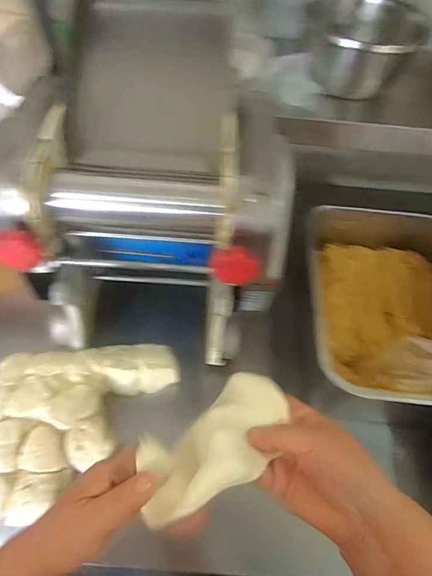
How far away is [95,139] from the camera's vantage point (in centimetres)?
45.8

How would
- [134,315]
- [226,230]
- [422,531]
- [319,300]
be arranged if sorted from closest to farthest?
1. [422,531]
2. [226,230]
3. [319,300]
4. [134,315]

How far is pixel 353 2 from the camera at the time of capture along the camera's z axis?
61.4cm

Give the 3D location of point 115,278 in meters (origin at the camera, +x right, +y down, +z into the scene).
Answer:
(-0.154, -0.014, 0.588)

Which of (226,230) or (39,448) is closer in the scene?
(226,230)

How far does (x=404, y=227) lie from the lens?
73.9 cm

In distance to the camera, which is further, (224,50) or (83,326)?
(83,326)

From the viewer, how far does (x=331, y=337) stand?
0.614 metres

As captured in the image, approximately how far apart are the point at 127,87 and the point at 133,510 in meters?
0.447

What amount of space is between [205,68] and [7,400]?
50.4cm

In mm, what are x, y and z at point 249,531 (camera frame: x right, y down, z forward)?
(63, 476, 753)

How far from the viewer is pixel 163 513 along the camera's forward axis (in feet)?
0.946

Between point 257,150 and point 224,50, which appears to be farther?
point 224,50

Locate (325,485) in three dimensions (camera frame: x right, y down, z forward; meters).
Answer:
(0.077, 0.140, 0.277)

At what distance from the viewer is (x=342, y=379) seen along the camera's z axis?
0.500 metres

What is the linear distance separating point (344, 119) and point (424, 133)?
0.412 m

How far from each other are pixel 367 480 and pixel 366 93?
57.0cm

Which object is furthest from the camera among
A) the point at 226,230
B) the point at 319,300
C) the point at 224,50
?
the point at 319,300

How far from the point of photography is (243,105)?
0.451 meters

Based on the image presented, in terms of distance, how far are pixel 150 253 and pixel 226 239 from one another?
22.7cm

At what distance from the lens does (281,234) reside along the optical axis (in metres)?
0.420

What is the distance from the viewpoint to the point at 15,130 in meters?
0.412

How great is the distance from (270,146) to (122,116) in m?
0.183
